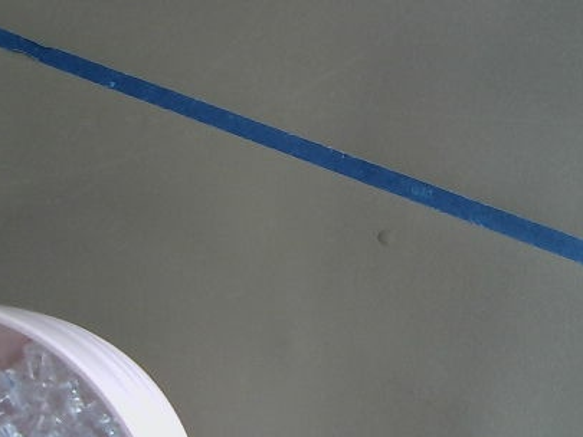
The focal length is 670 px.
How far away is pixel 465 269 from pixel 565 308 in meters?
0.046

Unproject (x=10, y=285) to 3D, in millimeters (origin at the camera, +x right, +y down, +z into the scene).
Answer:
(-146, 34, 361)

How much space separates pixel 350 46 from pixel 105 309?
7.07 inches

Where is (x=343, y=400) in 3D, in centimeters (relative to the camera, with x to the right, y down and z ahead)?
(2.4, 8.4, 31.5)

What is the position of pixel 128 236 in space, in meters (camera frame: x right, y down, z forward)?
(-0.082, 0.009, 0.344)

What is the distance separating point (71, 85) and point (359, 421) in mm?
223

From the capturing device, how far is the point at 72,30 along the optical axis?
352mm

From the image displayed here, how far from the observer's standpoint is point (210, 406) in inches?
13.07

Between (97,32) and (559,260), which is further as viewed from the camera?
(97,32)

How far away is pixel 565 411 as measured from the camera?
29.0 cm

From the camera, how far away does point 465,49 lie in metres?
0.299

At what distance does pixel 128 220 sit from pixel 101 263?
2.6 cm

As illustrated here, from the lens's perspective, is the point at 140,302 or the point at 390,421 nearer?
the point at 390,421

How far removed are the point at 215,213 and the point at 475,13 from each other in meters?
0.157

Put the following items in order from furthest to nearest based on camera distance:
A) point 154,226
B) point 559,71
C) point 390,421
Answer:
point 154,226, point 390,421, point 559,71

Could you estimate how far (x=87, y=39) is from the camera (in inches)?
13.76

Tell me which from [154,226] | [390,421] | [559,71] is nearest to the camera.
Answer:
[559,71]

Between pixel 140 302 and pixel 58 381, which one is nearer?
pixel 58 381

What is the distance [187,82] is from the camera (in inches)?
13.19

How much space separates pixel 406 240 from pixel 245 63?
0.117 metres

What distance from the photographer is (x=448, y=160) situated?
0.991 feet

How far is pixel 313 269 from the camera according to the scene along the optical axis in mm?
319

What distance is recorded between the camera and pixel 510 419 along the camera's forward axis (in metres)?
0.296
